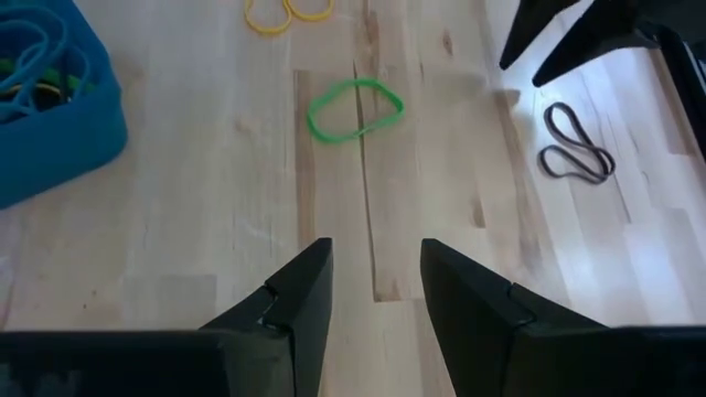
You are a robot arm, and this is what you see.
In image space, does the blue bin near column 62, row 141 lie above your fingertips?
yes
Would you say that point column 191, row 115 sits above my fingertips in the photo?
yes
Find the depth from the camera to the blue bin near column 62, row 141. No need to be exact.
15cm
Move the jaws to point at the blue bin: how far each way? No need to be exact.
left: 13cm / up: 3cm
